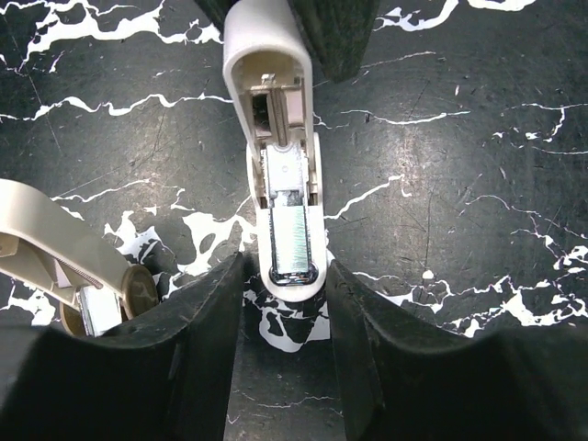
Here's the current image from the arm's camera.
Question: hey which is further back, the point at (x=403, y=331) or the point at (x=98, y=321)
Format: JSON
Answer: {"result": "point at (x=98, y=321)"}

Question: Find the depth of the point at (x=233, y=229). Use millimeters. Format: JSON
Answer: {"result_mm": 156}

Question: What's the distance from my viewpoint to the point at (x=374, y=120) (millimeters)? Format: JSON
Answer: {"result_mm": 154}

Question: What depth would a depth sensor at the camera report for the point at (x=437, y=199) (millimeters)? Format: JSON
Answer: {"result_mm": 151}

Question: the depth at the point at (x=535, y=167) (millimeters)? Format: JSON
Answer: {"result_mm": 149}

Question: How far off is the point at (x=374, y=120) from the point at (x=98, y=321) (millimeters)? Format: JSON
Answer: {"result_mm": 138}

